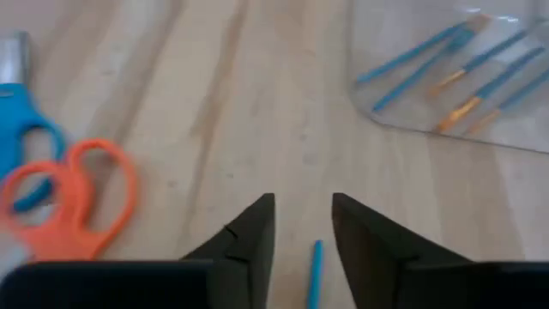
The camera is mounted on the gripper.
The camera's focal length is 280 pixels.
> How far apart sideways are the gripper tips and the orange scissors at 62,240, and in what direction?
Left 10.9 centimetres.
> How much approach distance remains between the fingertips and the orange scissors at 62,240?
0.8 centimetres.
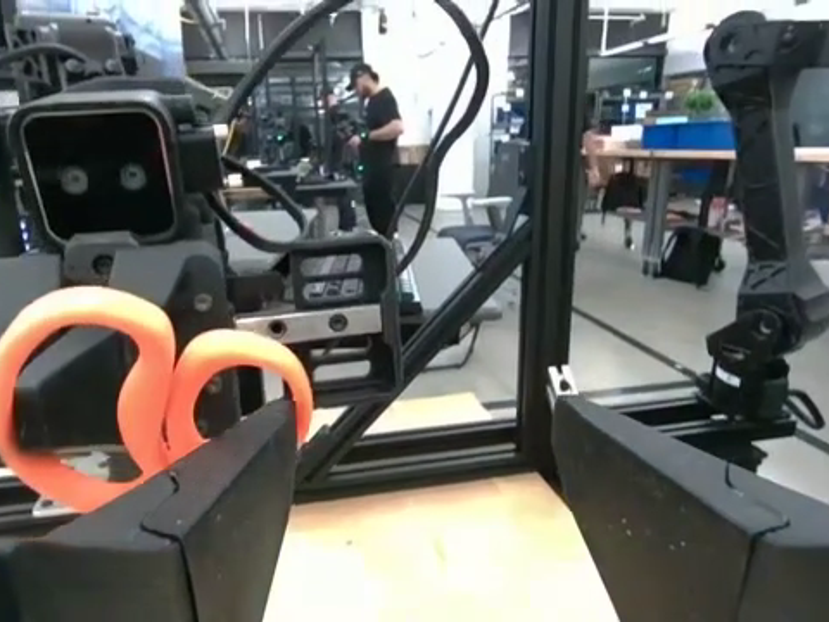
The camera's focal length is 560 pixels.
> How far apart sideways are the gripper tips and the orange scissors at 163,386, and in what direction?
Left 4.7 centimetres.
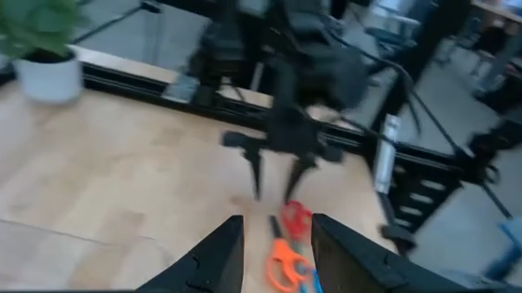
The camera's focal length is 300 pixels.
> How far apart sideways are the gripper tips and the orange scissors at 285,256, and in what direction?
Right 3.9 centimetres.
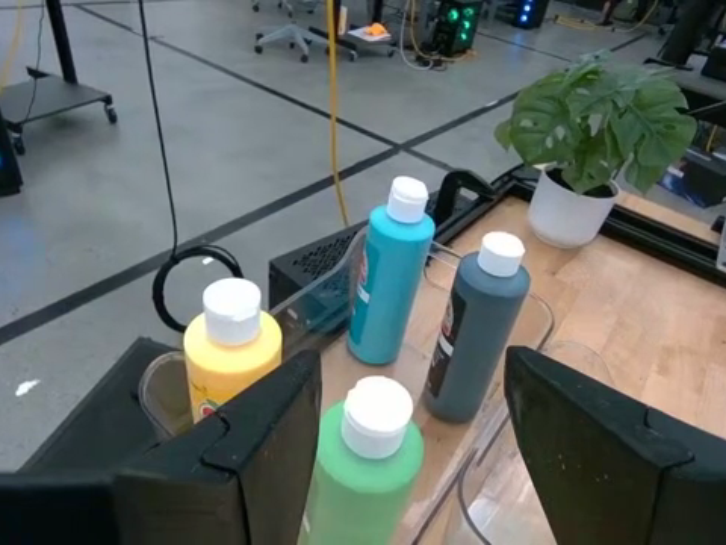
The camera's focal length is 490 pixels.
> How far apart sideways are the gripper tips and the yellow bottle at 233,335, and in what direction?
Left 7.2 centimetres.
